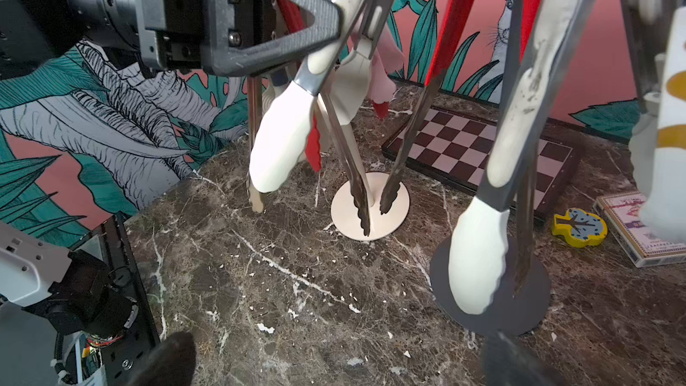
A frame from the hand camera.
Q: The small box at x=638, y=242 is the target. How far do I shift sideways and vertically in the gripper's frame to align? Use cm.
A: right by 36.4 centimeters / down by 12.8 centimeters
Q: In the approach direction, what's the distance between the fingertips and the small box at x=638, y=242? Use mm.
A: 218 millimeters
